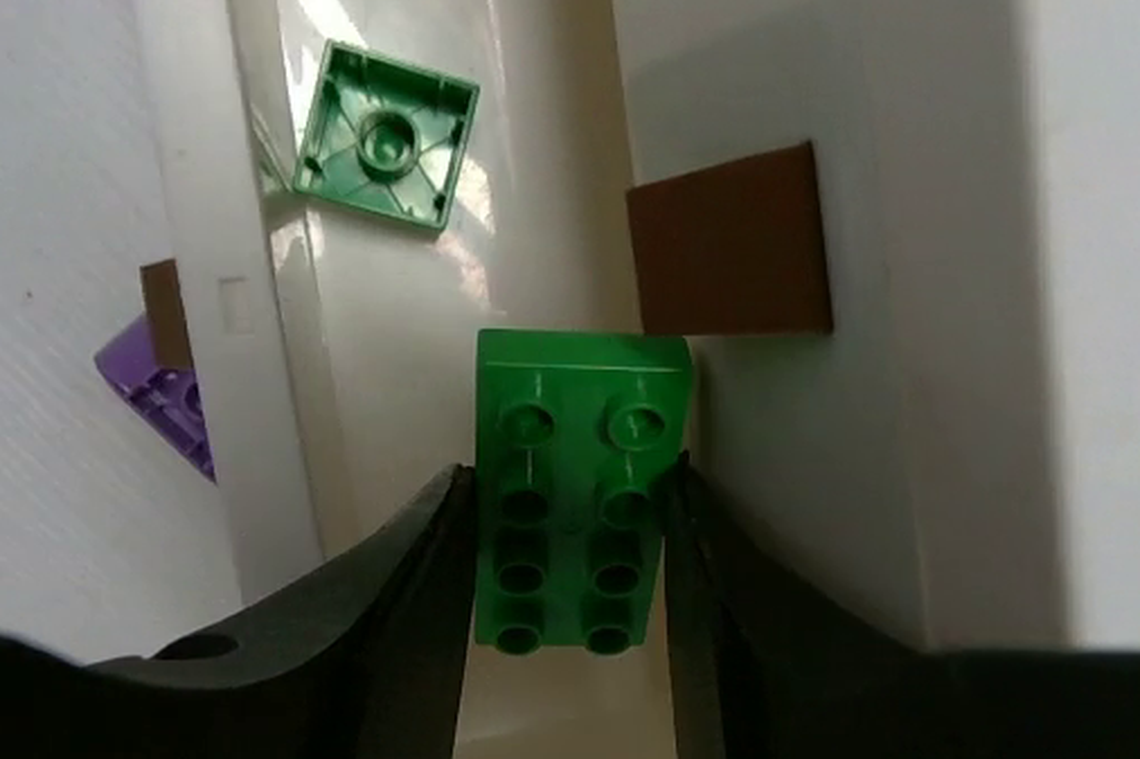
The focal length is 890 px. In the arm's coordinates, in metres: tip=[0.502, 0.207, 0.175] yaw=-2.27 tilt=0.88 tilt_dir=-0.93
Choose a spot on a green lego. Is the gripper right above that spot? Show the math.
Green lego: pixel (577, 408)
Going straight down, the gripper lands at: (573, 485)
Error right in the picture ≈ -0.004 m
Error up in the picture ≈ 0.014 m
Picture right, in the arm's axes = (cos(yaw), sin(yaw)) = (cos(-2.27), sin(-2.27)) = (-0.644, -0.765)
Picture up, in the arm's axes = (-sin(yaw), cos(yaw)) = (0.765, -0.644)
Move = error right × picture right + error up × picture up = -0.004 × (-0.644, -0.765) + 0.014 × (0.765, -0.644) = (0.013, -0.006) m
New position = tip + move = (0.502, 0.207) + (0.013, -0.006) = (0.515, 0.201) m
Distance to move = √(0.013² + (-0.006)²) = 0.014 m
Lined up (within 0.02 m)? 0.014 < 0.02, so yes
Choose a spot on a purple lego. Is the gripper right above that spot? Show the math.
Purple lego: pixel (163, 395)
Going straight down, the gripper lands at: (573, 485)
Error right in the picture ≈ -0.091 m
Error up in the picture ≈ 0.009 m
Picture right, in the arm's axes = (cos(yaw), sin(yaw)) = (cos(-2.27), sin(-2.27)) = (-0.644, -0.765)
Picture up, in the arm's axes = (-sin(yaw), cos(yaw)) = (0.765, -0.644)
Move = error right × picture right + error up × picture up = -0.091 × (-0.644, -0.765) + 0.009 × (0.765, -0.644) = (0.065, 0.064) m
New position = tip + move = (0.502, 0.207) + (0.065, 0.064) = (0.567, 0.271) m
Distance to move = √(0.065² + 0.064²) = 0.091 m
Lined up (within 0.02 m)? 0.091 ≥ 0.02, so no
